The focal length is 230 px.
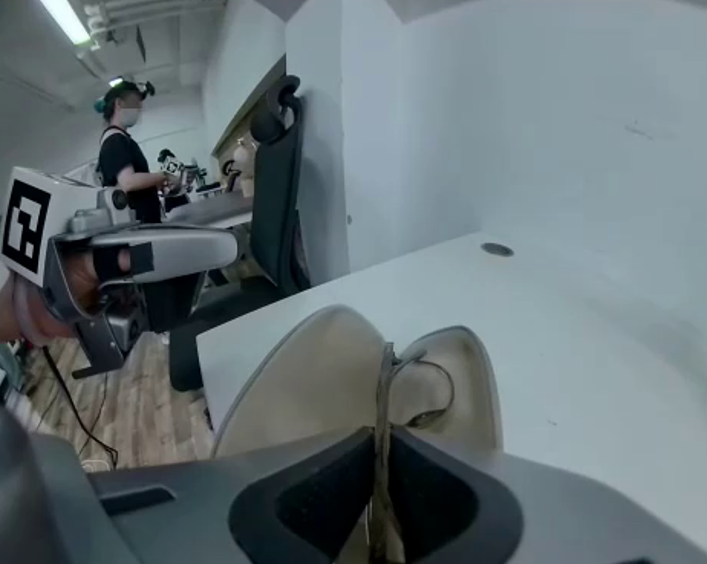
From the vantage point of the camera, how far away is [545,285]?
0.302 meters

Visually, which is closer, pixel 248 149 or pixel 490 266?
pixel 490 266

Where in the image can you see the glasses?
(380, 450)

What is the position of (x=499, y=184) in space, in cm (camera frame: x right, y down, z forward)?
(32.4, -23.4, 45.3)

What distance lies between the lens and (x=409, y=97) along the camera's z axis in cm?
56.7

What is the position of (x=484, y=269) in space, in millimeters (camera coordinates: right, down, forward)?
(216, -25, 349)

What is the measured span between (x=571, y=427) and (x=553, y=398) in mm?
31

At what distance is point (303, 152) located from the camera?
2.520ft

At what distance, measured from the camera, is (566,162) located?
0.316 m

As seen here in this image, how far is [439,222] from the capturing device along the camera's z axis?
2.078 ft

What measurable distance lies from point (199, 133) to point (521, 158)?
4922mm

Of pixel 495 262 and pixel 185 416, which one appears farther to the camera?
pixel 185 416

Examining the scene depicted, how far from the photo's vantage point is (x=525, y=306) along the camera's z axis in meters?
0.259

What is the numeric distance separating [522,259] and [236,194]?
1820 millimetres

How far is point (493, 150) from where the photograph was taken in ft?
1.438

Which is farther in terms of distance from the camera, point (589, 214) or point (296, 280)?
point (296, 280)

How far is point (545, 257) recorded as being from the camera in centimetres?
38.8

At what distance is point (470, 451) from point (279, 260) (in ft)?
2.247
